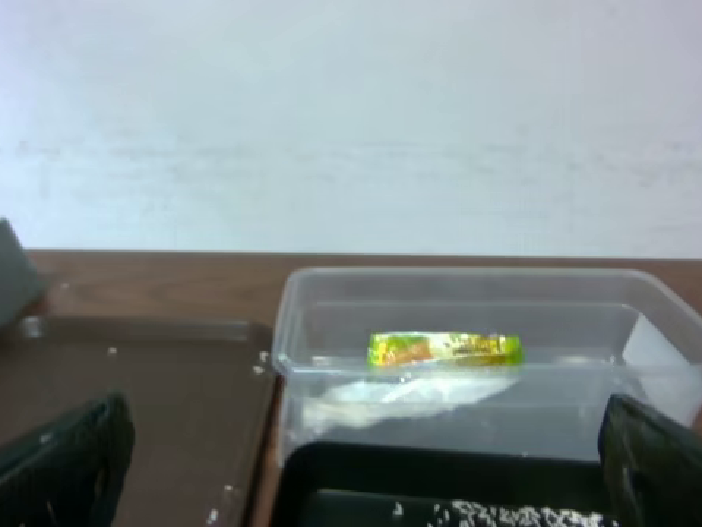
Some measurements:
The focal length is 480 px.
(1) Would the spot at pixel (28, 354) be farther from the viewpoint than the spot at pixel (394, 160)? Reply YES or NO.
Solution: NO
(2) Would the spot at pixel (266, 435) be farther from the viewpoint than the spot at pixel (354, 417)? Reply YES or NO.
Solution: YES
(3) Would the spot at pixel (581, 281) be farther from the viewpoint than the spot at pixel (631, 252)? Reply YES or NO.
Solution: NO
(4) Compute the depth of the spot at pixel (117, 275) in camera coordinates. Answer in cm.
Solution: 60.8 cm
